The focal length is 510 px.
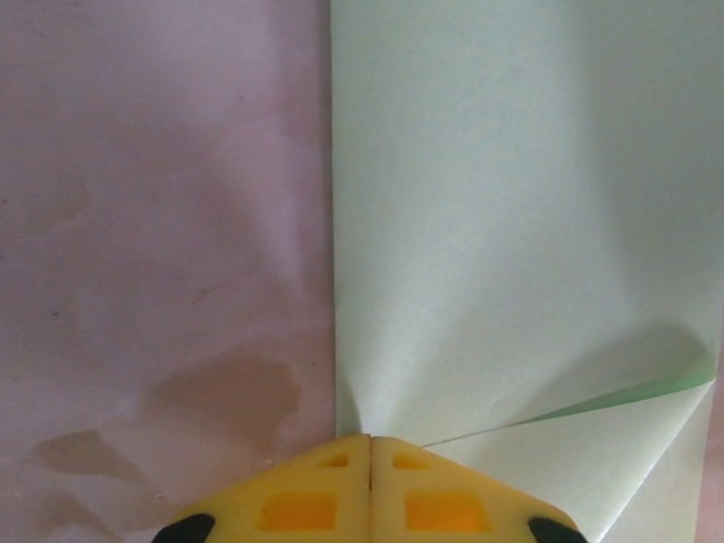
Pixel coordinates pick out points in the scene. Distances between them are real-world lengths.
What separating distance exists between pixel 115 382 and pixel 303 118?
1.97 inches

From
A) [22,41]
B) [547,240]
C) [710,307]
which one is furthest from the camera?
[710,307]

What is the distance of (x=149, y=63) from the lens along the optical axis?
71mm

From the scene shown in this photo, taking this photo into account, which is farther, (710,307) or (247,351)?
(710,307)

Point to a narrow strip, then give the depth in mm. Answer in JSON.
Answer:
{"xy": [531, 183], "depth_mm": 95}

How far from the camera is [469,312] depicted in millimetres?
96

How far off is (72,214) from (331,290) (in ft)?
0.132

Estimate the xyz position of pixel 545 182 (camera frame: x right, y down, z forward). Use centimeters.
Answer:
(3.5, -1.7, 9.6)

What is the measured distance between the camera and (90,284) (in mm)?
74

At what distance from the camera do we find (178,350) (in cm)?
8.0

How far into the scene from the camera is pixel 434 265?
0.300ft

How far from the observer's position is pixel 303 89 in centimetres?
7.9

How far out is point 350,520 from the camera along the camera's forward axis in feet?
0.204

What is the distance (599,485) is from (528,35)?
0.329 feet

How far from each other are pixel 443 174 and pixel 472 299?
0.024 m

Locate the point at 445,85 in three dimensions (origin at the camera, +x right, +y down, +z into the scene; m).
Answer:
(0.014, -0.031, 0.086)

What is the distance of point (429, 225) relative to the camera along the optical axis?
0.090 meters

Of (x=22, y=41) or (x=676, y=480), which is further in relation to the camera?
(x=676, y=480)
